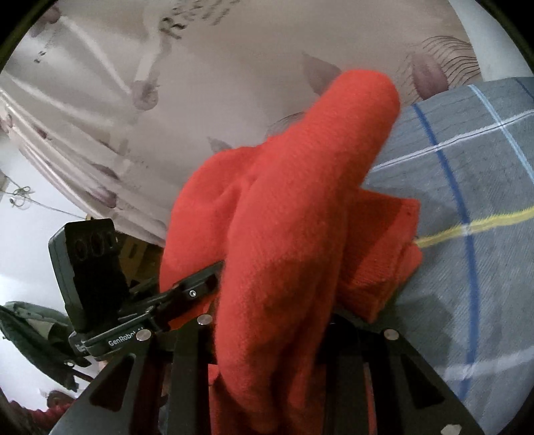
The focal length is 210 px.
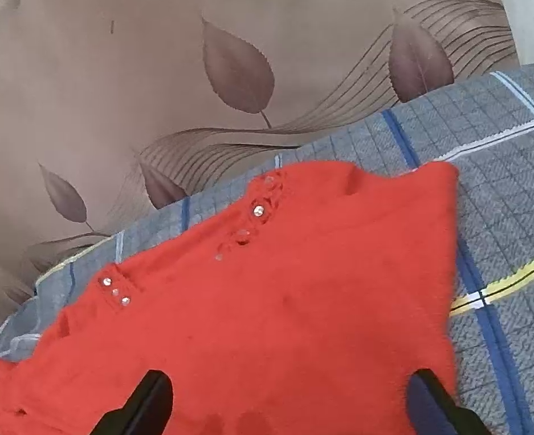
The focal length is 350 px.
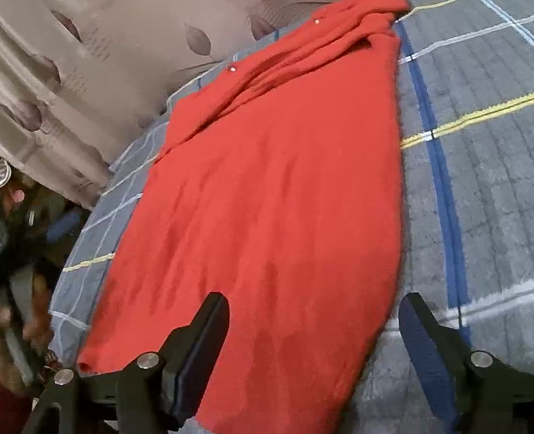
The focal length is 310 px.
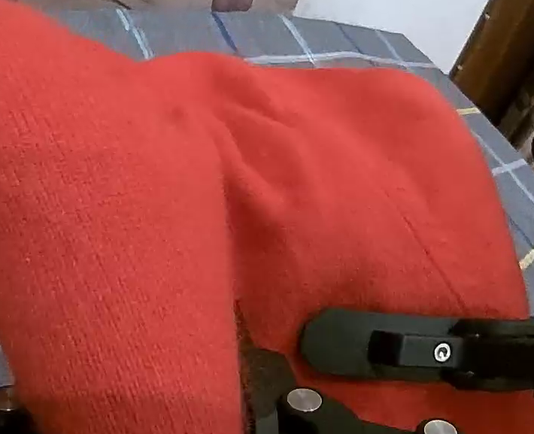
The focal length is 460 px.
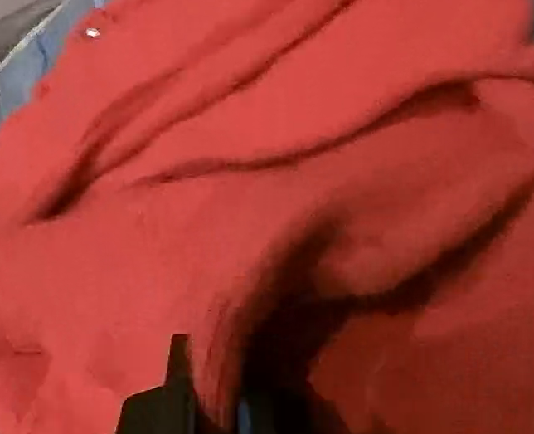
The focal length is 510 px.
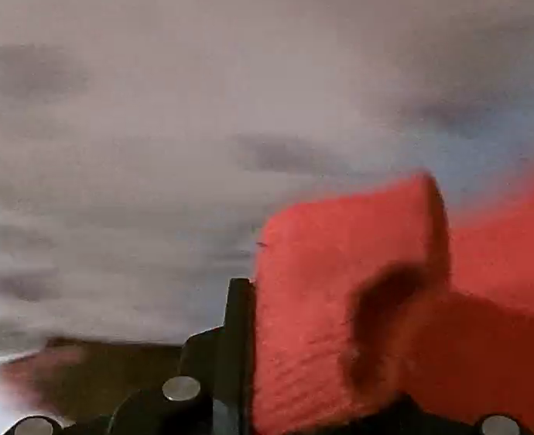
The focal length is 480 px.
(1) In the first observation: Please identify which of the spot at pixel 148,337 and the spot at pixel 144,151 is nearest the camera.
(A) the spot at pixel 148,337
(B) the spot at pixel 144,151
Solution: (A)
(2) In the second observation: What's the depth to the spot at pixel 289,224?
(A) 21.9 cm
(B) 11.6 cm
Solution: (A)
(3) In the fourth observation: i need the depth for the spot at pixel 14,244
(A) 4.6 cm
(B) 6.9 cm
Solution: (B)
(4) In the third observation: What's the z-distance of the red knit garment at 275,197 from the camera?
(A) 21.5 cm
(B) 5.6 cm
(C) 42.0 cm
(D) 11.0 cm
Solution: (A)
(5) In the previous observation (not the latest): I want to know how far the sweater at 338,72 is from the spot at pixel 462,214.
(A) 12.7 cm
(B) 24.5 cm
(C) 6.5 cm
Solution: (C)
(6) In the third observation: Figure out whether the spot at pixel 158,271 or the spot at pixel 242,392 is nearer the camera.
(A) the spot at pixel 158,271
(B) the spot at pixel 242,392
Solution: (B)
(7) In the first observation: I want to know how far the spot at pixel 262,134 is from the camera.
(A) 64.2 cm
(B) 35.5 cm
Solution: (B)
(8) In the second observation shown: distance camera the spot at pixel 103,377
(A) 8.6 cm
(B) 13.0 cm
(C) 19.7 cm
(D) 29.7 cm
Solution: (C)
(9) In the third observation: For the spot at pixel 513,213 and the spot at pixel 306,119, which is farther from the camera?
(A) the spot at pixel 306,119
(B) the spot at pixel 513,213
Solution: (A)
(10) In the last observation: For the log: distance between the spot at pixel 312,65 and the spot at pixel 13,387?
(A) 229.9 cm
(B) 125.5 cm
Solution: (B)
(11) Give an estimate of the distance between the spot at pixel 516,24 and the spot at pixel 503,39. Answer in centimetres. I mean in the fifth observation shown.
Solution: 0.6 cm.
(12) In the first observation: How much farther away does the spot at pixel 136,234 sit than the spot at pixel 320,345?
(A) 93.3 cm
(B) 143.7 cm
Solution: (A)
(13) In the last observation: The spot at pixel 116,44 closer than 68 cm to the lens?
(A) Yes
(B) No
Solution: (A)
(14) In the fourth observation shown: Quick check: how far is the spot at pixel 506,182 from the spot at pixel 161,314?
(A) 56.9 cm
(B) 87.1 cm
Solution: (A)
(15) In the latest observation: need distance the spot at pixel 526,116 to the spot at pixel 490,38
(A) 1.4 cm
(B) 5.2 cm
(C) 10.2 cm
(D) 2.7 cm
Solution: (B)
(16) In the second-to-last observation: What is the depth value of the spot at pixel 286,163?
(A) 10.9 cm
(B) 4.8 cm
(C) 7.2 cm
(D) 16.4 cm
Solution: (D)
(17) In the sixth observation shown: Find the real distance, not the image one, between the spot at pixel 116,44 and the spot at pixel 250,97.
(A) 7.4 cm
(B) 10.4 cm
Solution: (B)
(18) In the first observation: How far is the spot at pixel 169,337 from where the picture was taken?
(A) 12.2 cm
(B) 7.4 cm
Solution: (B)
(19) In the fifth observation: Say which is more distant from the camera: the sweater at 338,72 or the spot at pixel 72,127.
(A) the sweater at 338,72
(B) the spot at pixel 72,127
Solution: (B)
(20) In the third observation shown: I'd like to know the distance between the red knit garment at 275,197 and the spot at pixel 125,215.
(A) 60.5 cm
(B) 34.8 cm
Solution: (B)
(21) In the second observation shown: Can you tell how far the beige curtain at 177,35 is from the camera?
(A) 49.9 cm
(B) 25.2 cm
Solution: (B)
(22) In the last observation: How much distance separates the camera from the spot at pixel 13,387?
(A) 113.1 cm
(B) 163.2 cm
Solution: (A)
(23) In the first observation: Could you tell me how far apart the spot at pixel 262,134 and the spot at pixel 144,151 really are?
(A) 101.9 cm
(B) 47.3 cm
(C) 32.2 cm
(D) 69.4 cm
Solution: (C)
